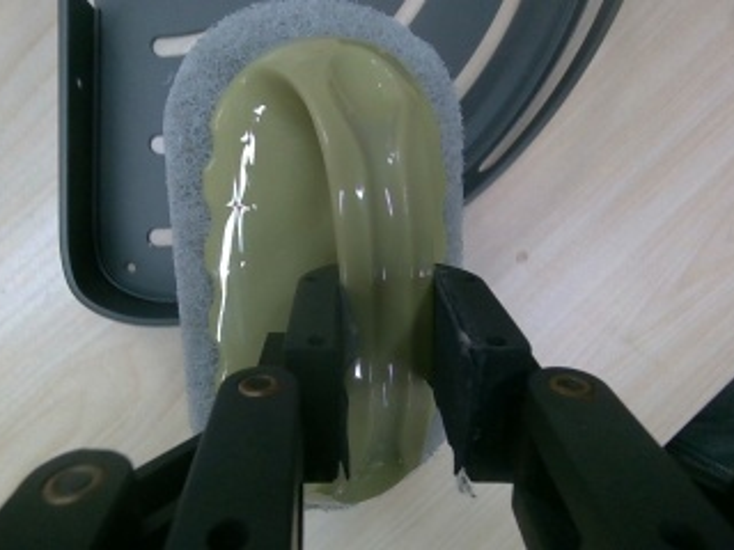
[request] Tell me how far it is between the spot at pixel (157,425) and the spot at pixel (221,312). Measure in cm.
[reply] 13.3 centimetres
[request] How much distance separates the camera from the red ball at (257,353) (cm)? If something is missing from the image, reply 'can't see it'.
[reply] can't see it
